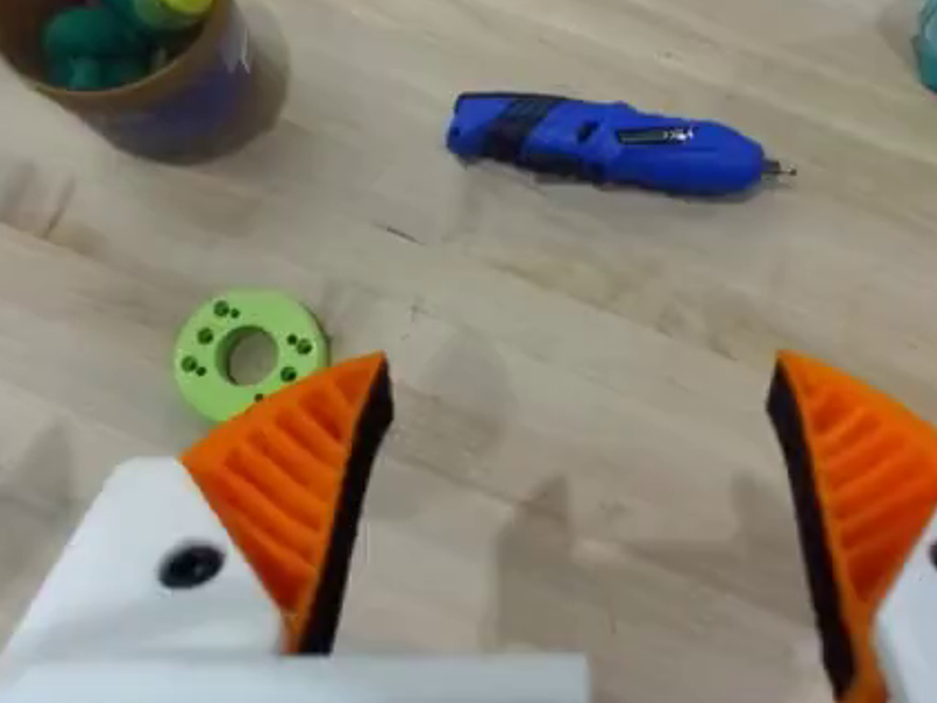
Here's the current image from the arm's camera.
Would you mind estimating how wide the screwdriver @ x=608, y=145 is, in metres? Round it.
0.05 m
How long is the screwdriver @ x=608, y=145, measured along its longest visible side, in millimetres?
240 mm
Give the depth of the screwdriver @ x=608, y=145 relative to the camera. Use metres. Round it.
0.52 m
